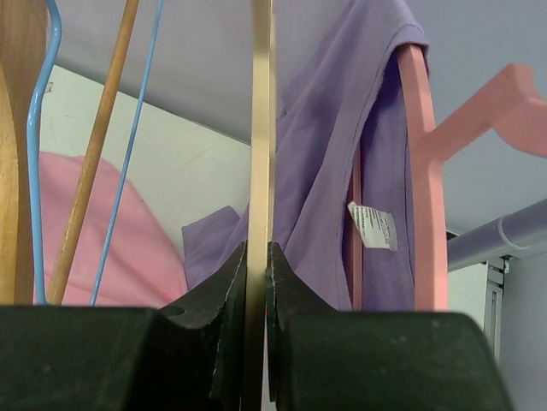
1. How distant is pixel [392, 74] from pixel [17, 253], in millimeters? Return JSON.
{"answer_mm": 226}
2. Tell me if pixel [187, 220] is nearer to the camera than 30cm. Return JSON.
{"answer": false}
